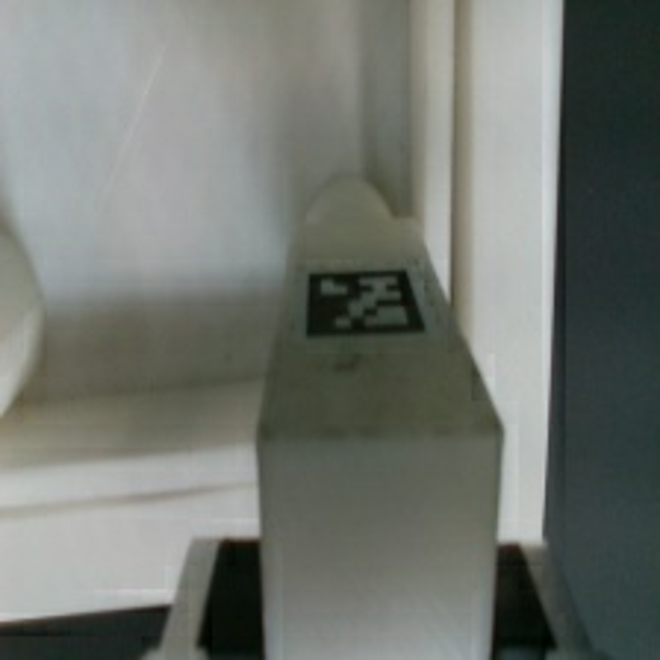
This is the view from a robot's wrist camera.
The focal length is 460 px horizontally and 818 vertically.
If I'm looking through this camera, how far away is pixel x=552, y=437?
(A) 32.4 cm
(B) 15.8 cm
(B)
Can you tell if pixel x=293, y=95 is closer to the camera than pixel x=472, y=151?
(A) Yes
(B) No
(B)
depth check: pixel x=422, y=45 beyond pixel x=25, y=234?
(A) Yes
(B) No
(B)
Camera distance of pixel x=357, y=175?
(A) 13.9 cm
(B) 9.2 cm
(A)
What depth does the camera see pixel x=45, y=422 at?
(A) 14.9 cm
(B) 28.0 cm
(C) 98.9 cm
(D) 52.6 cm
(A)
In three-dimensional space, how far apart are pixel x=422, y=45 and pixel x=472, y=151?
1.9 cm.
